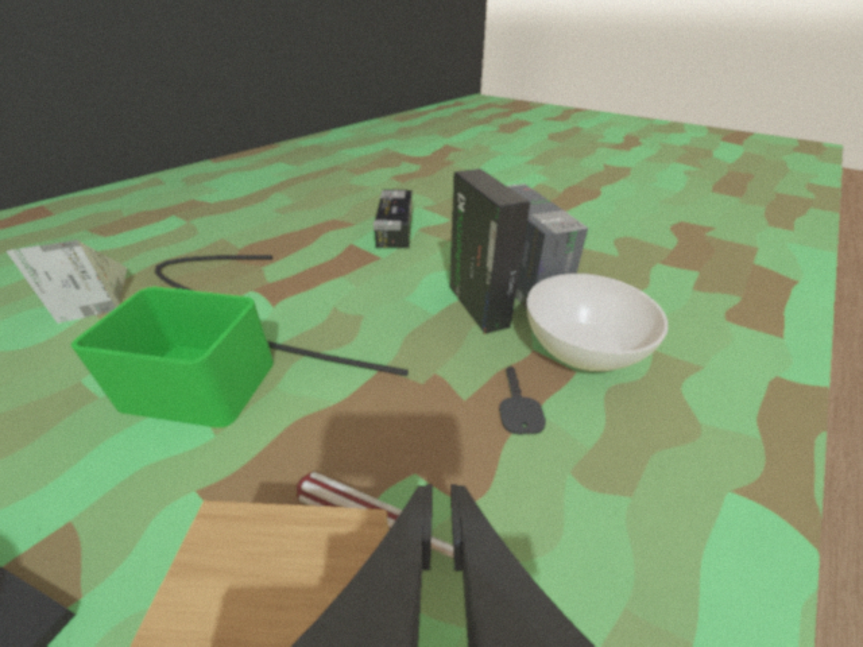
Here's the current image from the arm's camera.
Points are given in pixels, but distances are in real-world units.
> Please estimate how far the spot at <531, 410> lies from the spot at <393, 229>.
9 in
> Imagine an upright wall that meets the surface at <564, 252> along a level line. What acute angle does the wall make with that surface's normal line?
90°
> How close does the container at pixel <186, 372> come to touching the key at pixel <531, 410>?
6 in
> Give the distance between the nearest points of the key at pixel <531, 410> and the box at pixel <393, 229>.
8 in
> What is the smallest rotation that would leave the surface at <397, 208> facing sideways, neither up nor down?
90°
